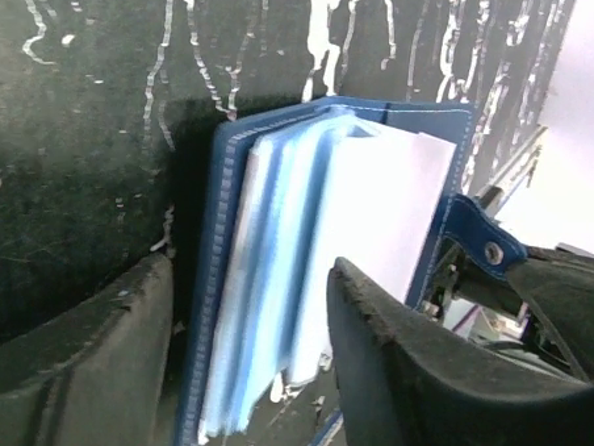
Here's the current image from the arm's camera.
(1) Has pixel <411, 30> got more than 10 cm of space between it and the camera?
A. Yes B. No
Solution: A.
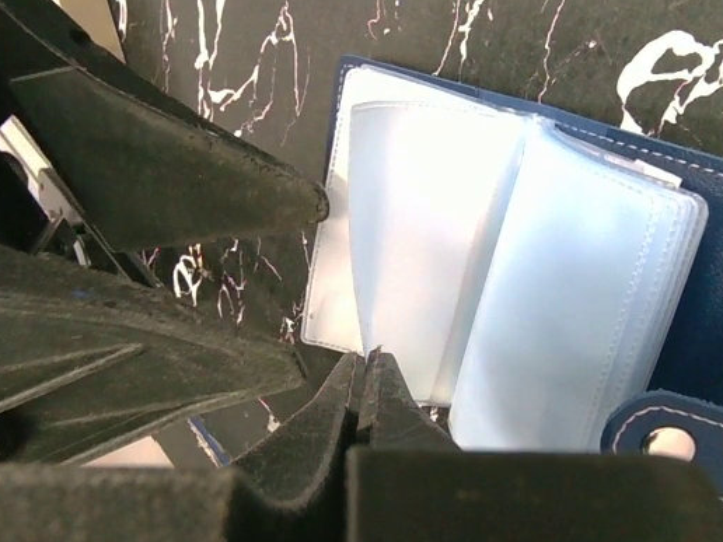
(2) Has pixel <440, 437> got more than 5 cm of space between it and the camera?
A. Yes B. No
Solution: A.
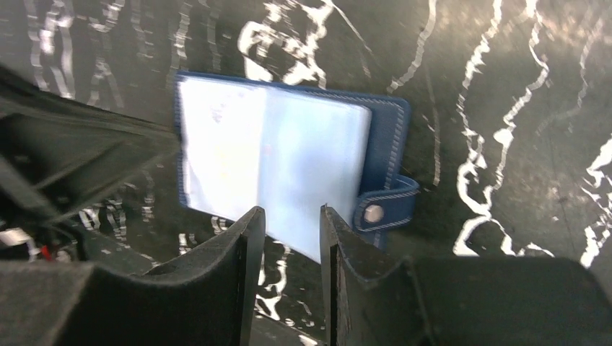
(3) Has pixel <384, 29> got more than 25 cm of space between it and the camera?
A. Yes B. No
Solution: B.
